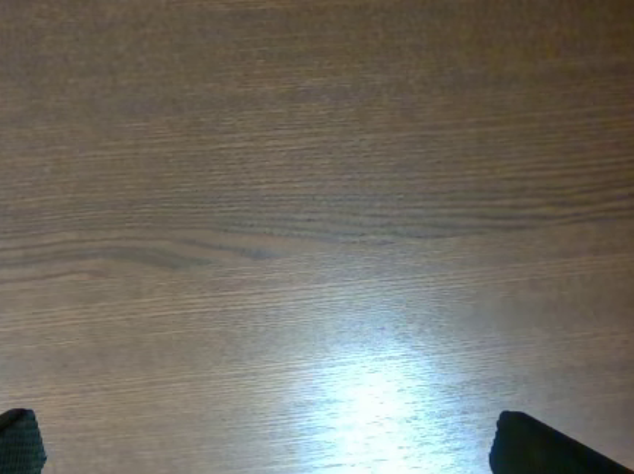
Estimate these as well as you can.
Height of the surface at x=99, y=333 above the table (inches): 0.0
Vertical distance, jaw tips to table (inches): 7.5
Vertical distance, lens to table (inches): 10.8
